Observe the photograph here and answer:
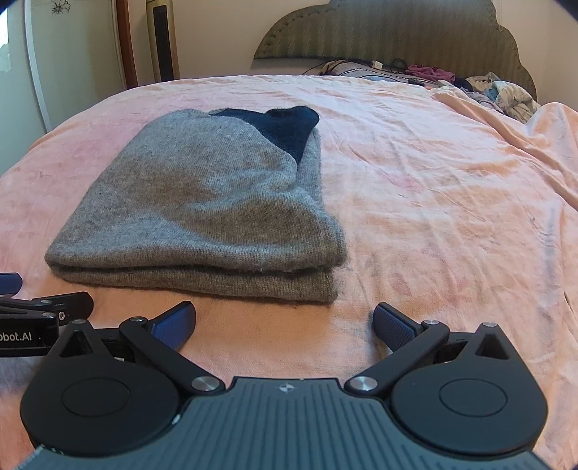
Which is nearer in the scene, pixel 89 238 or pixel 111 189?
pixel 89 238

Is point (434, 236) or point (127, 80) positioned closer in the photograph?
point (434, 236)

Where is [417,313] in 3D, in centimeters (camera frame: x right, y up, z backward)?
(7.6, -4.1, -13.9)

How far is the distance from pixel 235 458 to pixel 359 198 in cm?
21.1

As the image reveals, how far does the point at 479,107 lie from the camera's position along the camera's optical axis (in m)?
0.44

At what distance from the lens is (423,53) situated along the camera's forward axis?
1.12 meters

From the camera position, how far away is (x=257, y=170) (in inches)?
7.99

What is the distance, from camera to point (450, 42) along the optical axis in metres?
1.04

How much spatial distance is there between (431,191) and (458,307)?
131mm

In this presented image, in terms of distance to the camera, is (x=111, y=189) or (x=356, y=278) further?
(x=111, y=189)

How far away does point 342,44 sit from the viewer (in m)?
1.13

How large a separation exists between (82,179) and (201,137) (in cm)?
18.1

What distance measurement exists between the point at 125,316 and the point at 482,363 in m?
0.17

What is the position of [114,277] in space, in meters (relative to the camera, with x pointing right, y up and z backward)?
(-0.110, -0.023, -0.147)

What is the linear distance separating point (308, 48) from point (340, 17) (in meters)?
0.26

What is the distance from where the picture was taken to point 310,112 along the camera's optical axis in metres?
0.28

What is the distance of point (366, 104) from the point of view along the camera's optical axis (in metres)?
0.44

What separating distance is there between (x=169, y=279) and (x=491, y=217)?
0.885 ft

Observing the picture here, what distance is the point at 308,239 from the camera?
5.56 inches

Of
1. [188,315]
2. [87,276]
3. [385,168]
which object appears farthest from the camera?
[385,168]

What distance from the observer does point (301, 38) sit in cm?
111.3

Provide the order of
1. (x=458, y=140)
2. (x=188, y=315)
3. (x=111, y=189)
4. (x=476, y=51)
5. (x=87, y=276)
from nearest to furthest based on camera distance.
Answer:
(x=188, y=315), (x=87, y=276), (x=111, y=189), (x=458, y=140), (x=476, y=51)

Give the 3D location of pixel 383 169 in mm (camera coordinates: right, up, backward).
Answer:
(101, 76, -259)
